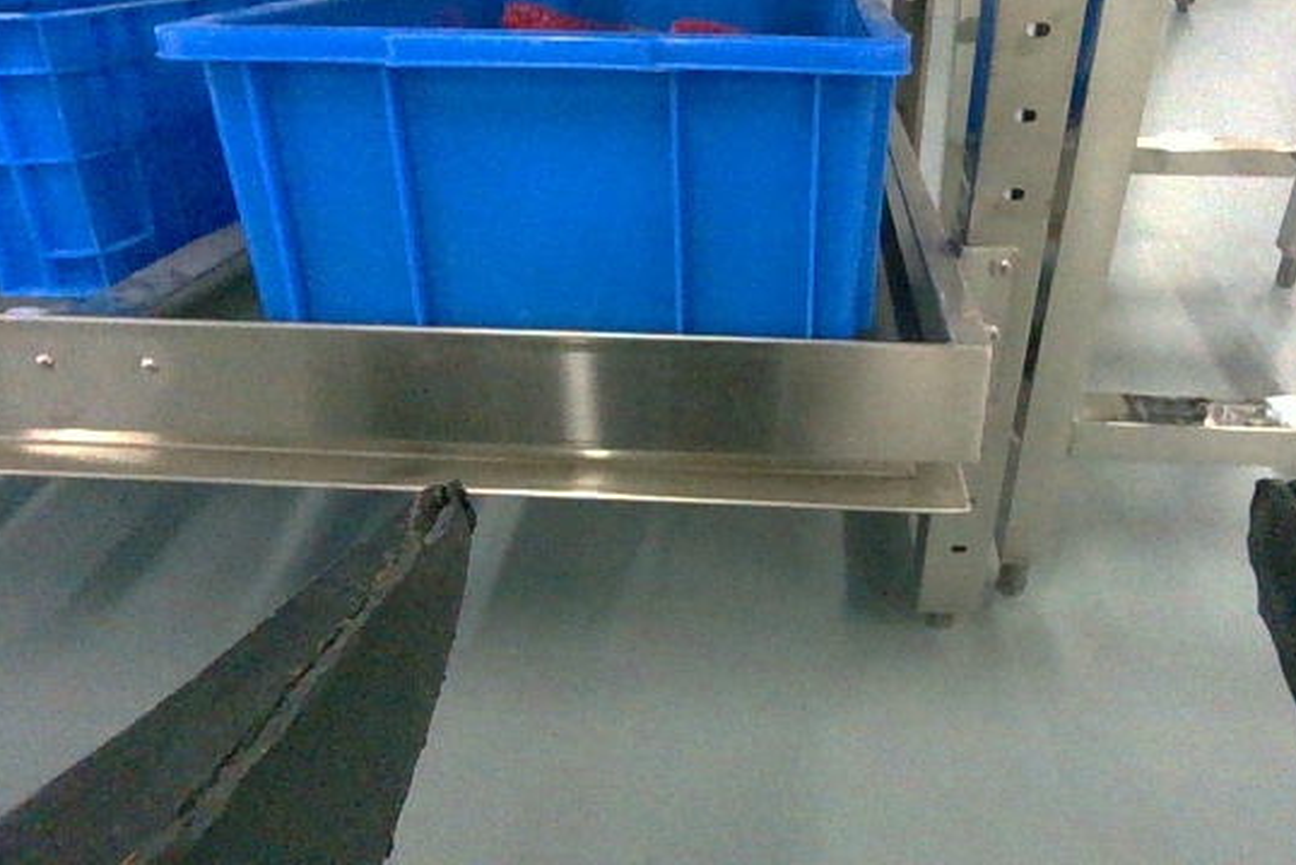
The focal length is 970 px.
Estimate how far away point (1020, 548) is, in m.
0.793
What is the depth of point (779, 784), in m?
0.678
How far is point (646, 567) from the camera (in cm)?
85.6
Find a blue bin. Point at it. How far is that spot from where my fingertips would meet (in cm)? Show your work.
Where the fingertips would meet: at (851, 526), depth ~ 10.1 cm
Blue bin: at (444, 167), depth ~ 47.2 cm
Ahead = object depth - fingertip depth = 47.2 - 10.1 = 37.1 cm
Right of the fingertips ~ -16.6 cm
Down from the fingertips ~ -9.2 cm
Straight-line distance = sqrt(ahead**2 + right**2 + down**2) = sqrt(37.1**2 + (-16.6)**2 + (-9.2)**2) = 41.7 cm
